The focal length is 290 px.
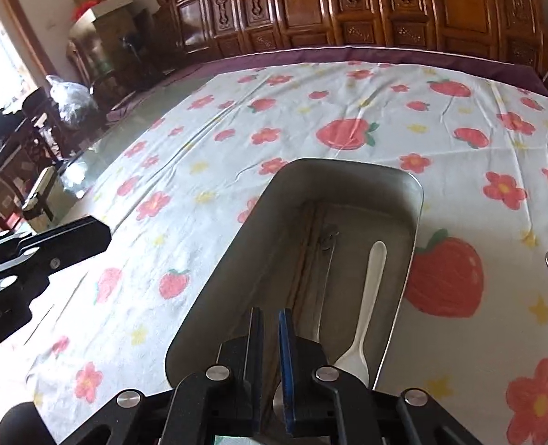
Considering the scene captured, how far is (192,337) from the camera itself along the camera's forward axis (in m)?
0.171

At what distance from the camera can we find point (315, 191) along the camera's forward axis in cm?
26.5

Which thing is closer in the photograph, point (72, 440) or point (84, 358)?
point (72, 440)

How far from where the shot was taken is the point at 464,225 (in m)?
0.217

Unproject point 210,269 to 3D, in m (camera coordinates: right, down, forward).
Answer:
(-0.060, 0.044, 0.262)

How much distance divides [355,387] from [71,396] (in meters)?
0.297

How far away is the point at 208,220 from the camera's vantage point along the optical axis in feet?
1.020

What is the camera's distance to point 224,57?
1.401 metres

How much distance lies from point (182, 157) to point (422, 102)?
0.387m

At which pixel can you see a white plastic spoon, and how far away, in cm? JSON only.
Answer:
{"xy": [367, 300], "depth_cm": 19.0}

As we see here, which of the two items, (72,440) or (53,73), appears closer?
(72,440)

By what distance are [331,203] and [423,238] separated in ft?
0.304

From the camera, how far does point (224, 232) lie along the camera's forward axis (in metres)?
0.290

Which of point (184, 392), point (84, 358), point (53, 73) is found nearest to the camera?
point (184, 392)

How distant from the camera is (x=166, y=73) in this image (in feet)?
5.027

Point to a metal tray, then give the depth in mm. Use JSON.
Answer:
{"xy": [224, 268], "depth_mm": 195}

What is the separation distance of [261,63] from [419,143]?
0.986 metres

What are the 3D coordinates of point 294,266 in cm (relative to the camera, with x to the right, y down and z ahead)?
(1.8, 3.7, 23.8)

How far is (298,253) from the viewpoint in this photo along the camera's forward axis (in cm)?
24.6
